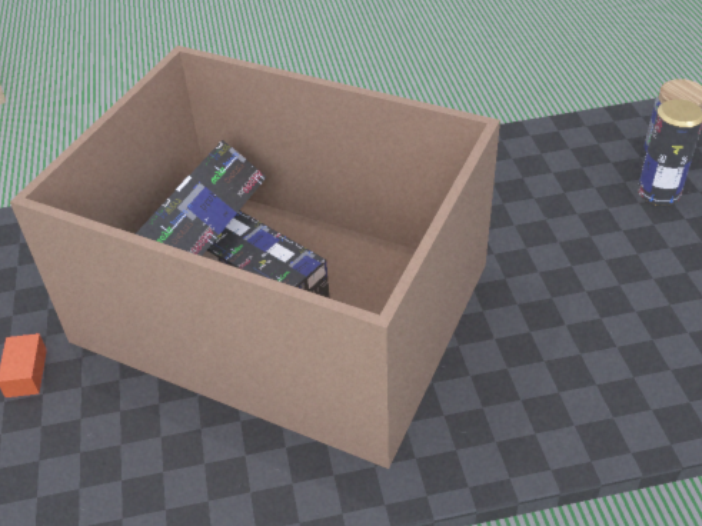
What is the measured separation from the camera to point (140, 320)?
88.2 cm

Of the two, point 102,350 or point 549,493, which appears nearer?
point 549,493

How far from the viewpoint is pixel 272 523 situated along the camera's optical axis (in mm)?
831

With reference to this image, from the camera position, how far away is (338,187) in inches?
41.44

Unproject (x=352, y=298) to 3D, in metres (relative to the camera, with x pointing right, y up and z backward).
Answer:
(0.002, -0.041, -1.019)

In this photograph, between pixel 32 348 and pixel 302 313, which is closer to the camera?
pixel 302 313

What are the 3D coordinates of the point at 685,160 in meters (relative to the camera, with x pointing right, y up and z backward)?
(0.407, 0.125, -1.054)

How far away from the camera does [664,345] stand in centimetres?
95.9

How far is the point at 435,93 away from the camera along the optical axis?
7.647 feet

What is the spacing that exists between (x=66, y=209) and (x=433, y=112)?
1.318ft

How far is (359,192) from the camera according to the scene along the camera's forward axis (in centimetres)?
104.1

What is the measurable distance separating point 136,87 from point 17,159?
1397 mm

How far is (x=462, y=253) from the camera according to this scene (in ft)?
2.969

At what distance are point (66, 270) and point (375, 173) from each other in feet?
1.194

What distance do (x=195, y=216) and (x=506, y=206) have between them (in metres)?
0.412

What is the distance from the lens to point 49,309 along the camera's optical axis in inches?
40.46
